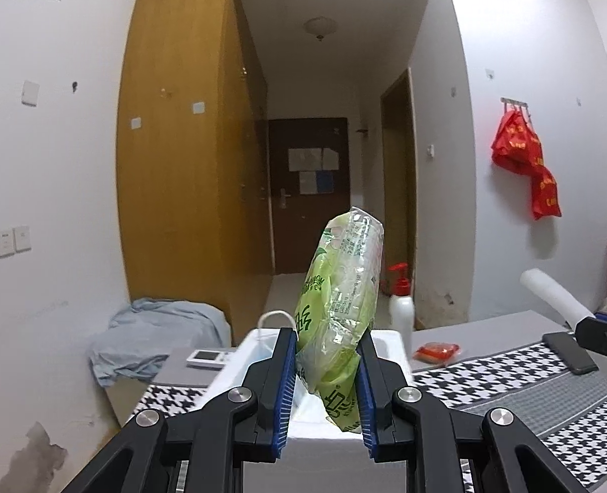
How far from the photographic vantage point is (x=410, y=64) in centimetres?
196.8

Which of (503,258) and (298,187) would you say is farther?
(298,187)

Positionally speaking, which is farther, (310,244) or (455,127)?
(310,244)

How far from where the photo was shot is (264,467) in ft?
0.561

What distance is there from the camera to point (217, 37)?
1.301 metres

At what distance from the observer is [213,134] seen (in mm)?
1394

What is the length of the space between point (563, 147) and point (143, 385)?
2.551 m

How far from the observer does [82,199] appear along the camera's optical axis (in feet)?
3.645

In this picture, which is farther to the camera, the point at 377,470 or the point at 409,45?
the point at 409,45

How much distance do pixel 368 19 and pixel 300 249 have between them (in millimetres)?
2920

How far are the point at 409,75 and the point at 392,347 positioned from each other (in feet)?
7.683

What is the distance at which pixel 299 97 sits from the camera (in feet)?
12.372

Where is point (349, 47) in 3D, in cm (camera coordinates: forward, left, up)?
(263.7, -43.3, 203.6)

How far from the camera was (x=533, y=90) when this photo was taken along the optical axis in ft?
4.110

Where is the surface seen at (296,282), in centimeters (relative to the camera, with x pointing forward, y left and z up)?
(373.1, 8.6, -43.7)

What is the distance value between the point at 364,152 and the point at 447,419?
3.896 m

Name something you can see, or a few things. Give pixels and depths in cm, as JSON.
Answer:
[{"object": "tissue pack", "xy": [337, 304], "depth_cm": 11.3}]

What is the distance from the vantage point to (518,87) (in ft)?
4.112
